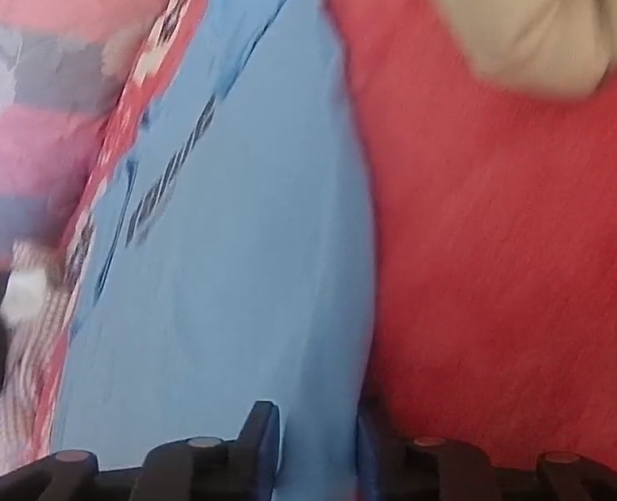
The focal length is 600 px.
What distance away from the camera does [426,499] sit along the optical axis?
0.09 m

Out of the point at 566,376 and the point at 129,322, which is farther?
the point at 129,322

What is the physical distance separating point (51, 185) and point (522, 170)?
1.04m

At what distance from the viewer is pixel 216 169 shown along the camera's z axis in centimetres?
35.3

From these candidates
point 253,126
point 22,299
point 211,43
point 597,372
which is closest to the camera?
point 597,372

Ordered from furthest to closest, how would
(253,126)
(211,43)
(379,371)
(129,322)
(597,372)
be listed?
(211,43) → (129,322) → (253,126) → (379,371) → (597,372)

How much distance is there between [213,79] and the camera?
0.46 metres

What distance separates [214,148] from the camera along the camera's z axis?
1.230 ft

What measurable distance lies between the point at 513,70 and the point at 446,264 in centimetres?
5.5

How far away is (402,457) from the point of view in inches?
3.81

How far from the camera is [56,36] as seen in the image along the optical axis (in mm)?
932

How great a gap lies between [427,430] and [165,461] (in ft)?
0.25

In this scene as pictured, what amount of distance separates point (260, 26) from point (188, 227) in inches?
5.75

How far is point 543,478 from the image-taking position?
80mm

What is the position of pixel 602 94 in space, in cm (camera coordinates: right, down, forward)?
(6.7, -3.7, 12.4)

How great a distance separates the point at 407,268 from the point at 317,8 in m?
0.19

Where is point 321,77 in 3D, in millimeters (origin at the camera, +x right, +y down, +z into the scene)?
(6, -80, 269)

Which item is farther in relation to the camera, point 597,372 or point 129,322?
point 129,322

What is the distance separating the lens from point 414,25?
21.8cm

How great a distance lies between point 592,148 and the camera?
124 mm

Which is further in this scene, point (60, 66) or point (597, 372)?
point (60, 66)

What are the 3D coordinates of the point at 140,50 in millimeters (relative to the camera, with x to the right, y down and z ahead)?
(-298, -361, 1010)
